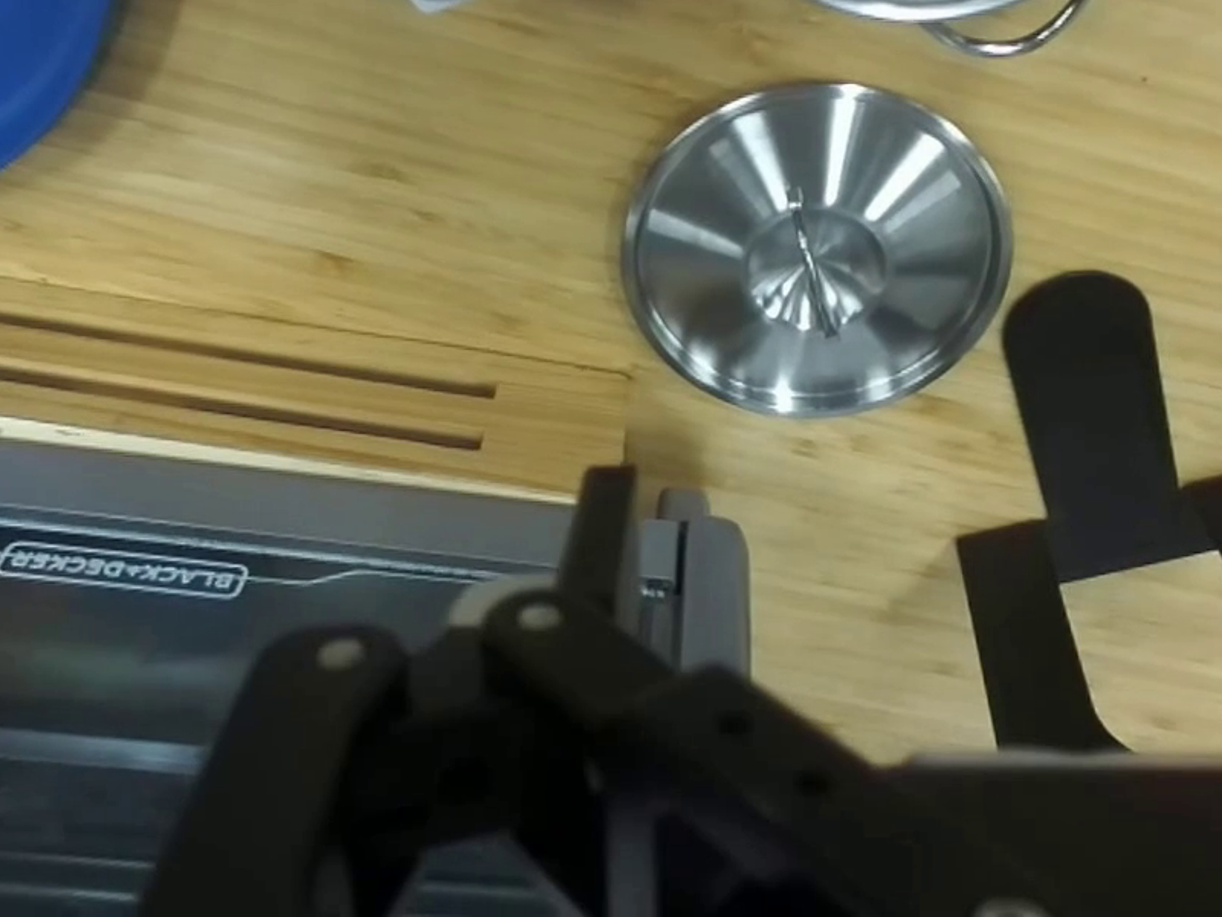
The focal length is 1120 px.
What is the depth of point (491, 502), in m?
0.33
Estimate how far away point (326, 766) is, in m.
0.09
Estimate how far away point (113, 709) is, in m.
0.35
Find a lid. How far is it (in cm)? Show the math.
Pixel: (821, 242)
Edges: (623, 249), (1010, 249)
Size in the image = 1010 - 623 = 387 px
Physical size ≈ 12.0 cm
Depth = focal length * physical size / size in the image = 1120 * 12.0 / 387 = 34.7 cm
